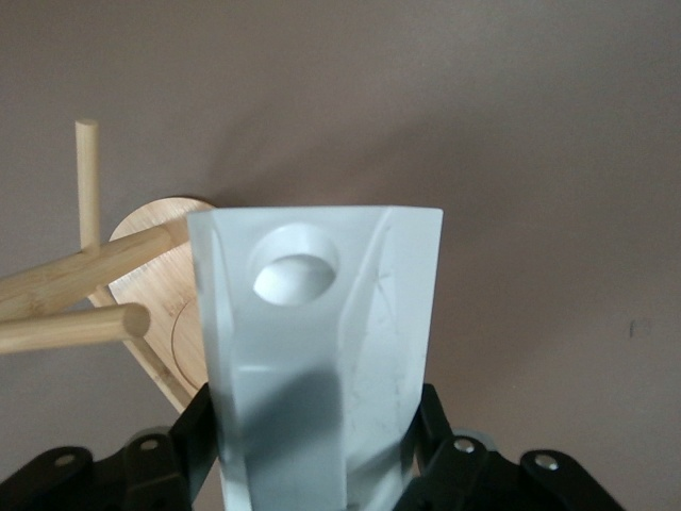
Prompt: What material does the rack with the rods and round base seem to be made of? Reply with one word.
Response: Wood

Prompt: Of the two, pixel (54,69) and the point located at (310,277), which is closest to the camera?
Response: point located at (310,277)

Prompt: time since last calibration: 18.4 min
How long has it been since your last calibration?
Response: 18.4 minutes

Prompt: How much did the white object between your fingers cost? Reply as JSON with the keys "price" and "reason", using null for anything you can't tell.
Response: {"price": null, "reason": "A photo can't show what the object cost."}

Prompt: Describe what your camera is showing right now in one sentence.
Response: A smooth white object with a round recess near its top sits between two black gripper fingers, with a pale rack of rods on a round base behind it, on a plain brownish-grey surface.

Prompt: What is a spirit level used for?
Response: It is used to check whether a surface is perfectly horizontal or vertical.

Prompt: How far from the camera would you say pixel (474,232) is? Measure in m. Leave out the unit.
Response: 0.408

